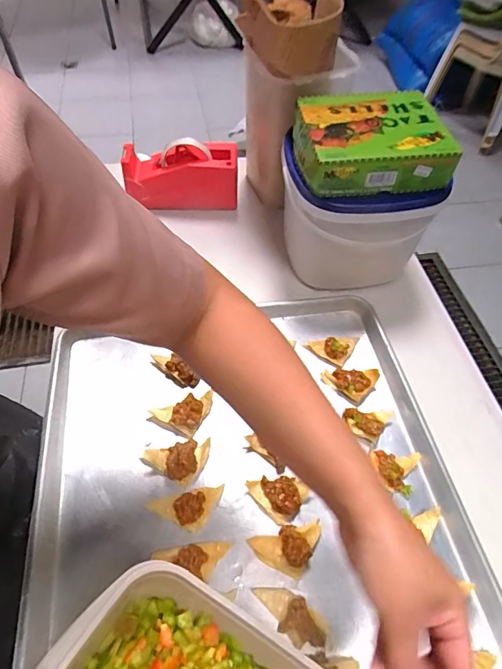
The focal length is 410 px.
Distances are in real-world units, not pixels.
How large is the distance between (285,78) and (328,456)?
52.7 centimetres

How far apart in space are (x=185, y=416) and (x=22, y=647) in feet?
0.857

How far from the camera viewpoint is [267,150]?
0.752 meters

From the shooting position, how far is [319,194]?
1.769ft

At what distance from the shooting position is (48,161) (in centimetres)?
18.7

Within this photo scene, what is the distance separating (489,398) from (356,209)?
0.332 metres

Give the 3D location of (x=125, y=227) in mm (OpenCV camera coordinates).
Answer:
(-72, -62, 239)

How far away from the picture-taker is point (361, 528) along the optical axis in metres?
0.274

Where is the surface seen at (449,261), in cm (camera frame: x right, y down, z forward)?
(88.5, -32.8, 184.5)

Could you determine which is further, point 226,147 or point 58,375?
point 226,147

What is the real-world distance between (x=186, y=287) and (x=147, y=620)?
0.811 ft

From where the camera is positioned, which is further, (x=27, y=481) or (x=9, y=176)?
(x=27, y=481)

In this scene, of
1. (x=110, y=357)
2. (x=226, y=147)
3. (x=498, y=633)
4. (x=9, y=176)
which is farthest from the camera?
(x=226, y=147)

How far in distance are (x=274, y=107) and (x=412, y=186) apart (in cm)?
25.8

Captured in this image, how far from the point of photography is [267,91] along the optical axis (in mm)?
629

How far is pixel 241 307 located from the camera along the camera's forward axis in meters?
0.325

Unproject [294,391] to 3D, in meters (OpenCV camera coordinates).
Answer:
(0.031, 0.042, 0.302)

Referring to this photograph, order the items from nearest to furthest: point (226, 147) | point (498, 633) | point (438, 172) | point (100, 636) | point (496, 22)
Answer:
point (100, 636) → point (498, 633) → point (438, 172) → point (226, 147) → point (496, 22)

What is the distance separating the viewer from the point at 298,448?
0.296m

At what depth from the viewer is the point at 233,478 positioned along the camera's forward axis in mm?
485

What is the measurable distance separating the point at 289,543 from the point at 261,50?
0.674m

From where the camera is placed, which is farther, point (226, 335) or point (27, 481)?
point (27, 481)

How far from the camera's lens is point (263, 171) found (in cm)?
81.3
